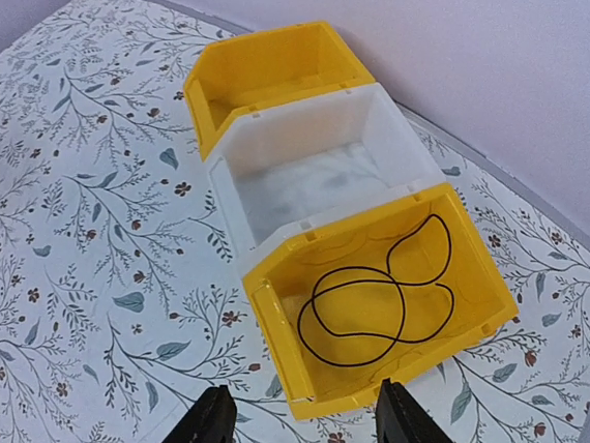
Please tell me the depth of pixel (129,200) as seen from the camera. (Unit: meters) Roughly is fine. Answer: 0.34 meters
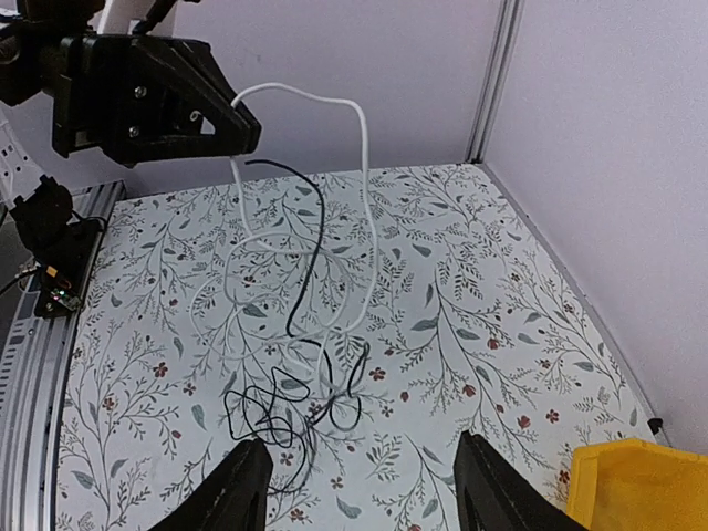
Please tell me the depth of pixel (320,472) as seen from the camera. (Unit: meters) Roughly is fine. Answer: 0.32 meters
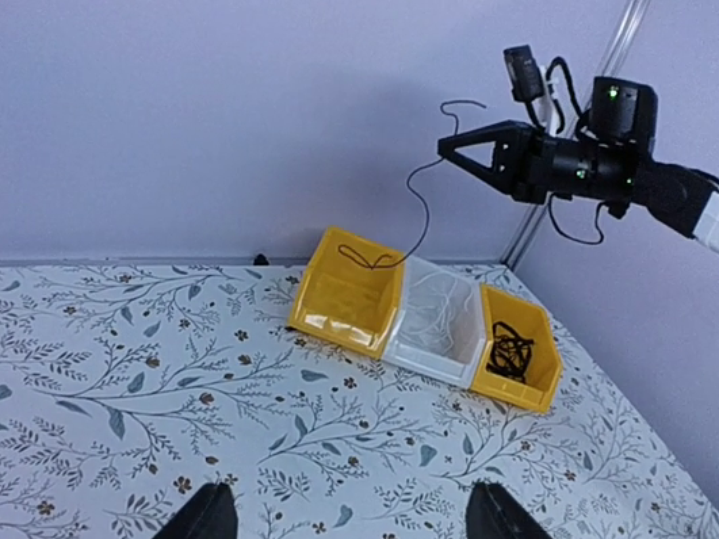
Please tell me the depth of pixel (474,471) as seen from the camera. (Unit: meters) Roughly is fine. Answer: 0.48 meters
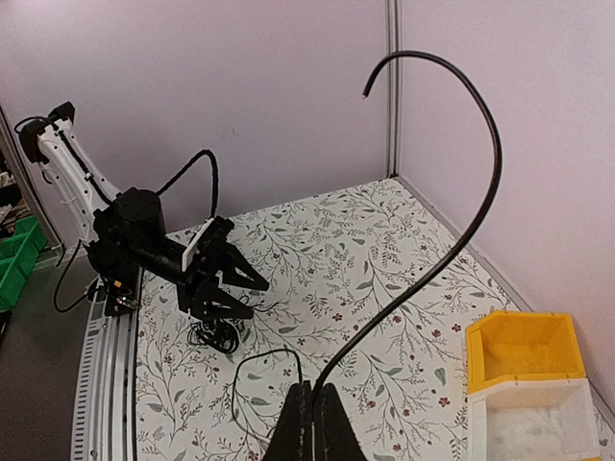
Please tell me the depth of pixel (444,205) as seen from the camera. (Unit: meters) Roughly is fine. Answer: 0.76 meters
